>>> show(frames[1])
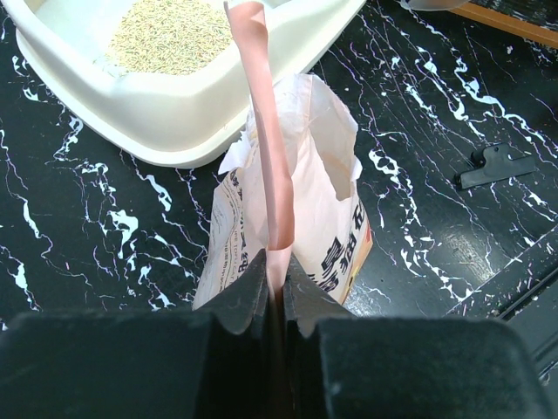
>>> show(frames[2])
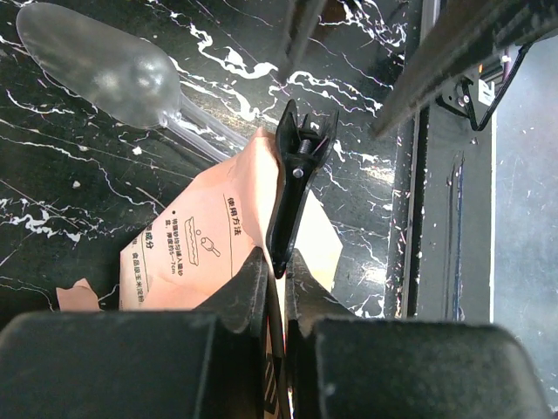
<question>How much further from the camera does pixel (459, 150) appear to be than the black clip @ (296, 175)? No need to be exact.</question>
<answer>The depth of pixel (459, 150) exceeds that of the black clip @ (296, 175) by 0.29m.</answer>
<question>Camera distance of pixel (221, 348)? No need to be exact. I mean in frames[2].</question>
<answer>Pixel (221, 348) sits 0.05m from the camera.</answer>
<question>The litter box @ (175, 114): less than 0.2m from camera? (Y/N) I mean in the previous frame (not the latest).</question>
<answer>N.</answer>
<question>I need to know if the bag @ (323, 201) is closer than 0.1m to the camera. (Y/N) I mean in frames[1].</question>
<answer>N.</answer>
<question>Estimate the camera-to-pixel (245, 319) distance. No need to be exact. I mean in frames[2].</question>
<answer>In camera coordinates, pixel (245, 319) has a depth of 0.07m.</answer>
